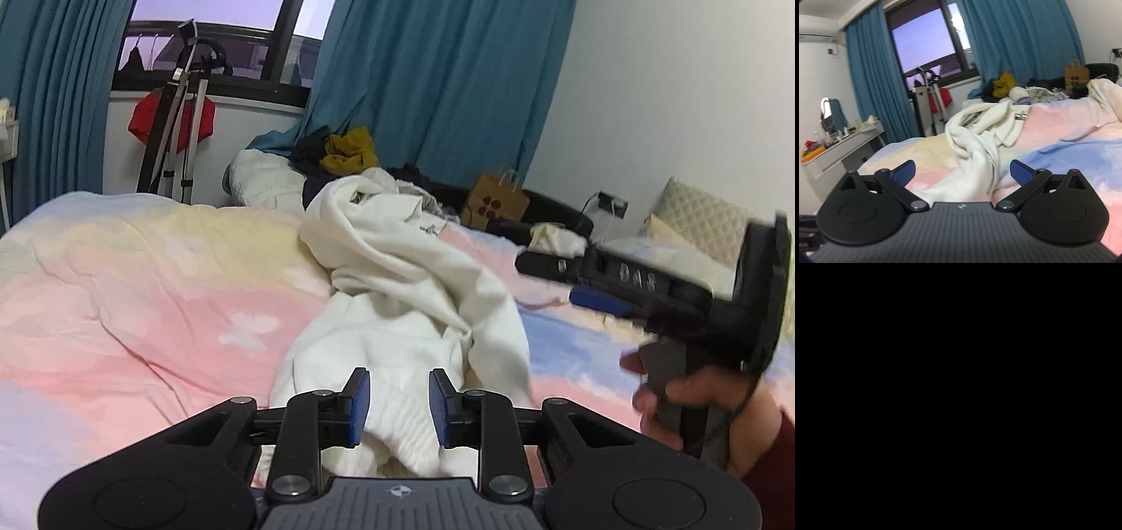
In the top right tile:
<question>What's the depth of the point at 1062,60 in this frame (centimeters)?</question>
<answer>138.4 centimeters</answer>
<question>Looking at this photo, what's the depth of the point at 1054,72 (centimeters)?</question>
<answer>144.7 centimeters</answer>
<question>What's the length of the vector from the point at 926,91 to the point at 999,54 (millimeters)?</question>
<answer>873 millimeters</answer>
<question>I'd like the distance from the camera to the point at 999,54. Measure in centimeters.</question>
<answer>146.5 centimeters</answer>
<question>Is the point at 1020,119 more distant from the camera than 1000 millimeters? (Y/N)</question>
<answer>N</answer>
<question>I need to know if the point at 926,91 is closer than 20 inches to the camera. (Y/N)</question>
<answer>N</answer>
